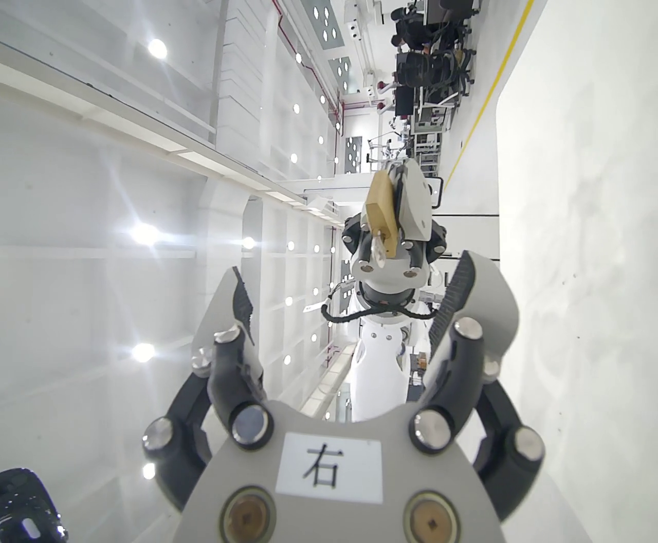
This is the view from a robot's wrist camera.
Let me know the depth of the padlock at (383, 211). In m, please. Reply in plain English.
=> The padlock at (383, 211) is at a depth of 0.15 meters.
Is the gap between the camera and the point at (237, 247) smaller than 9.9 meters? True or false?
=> True
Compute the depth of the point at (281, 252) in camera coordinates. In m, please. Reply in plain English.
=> The point at (281, 252) is at a depth of 5.61 meters.
